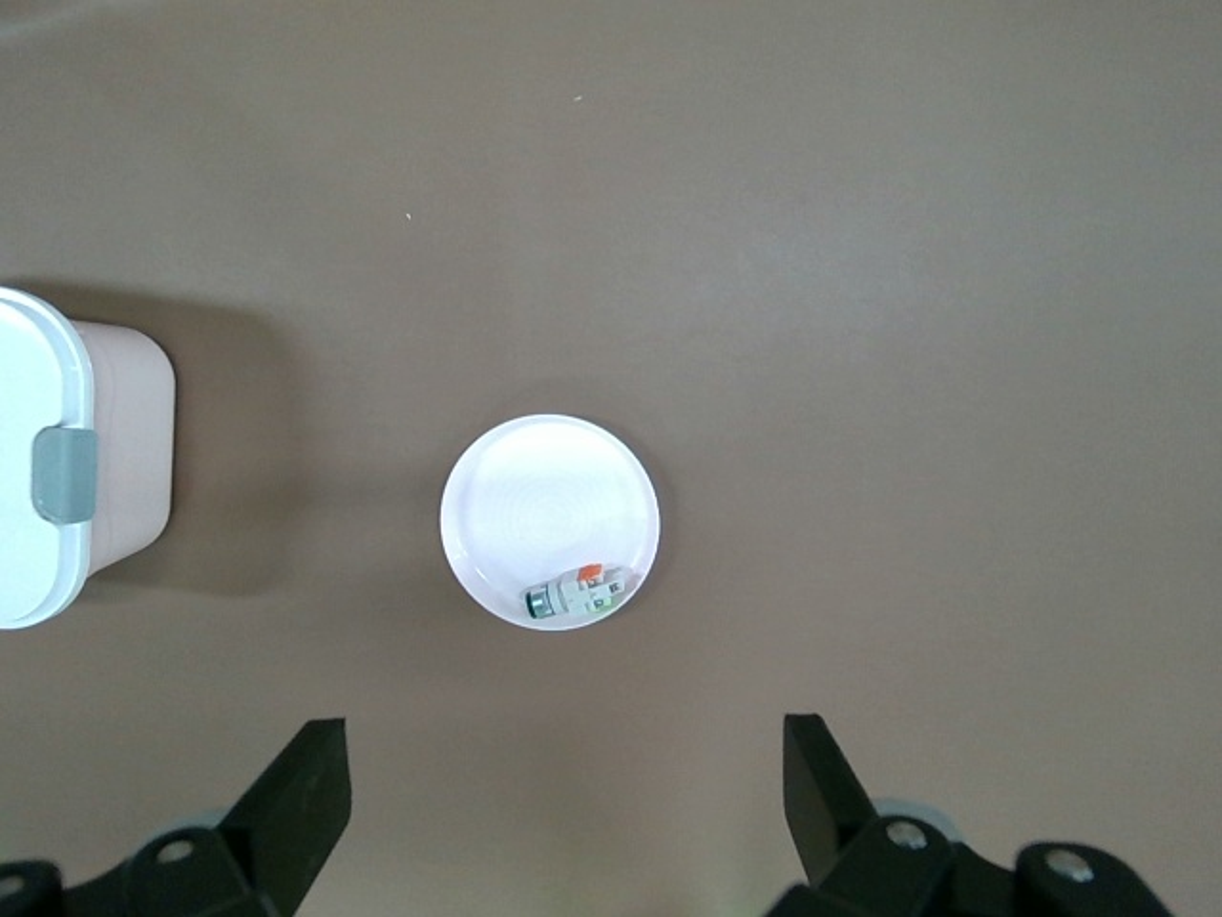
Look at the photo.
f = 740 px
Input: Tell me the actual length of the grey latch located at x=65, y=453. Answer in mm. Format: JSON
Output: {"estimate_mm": 65}
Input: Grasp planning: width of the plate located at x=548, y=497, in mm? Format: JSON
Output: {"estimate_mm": 183}
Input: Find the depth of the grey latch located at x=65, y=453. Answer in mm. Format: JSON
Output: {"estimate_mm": 494}
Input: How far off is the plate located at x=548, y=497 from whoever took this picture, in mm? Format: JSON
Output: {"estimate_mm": 628}
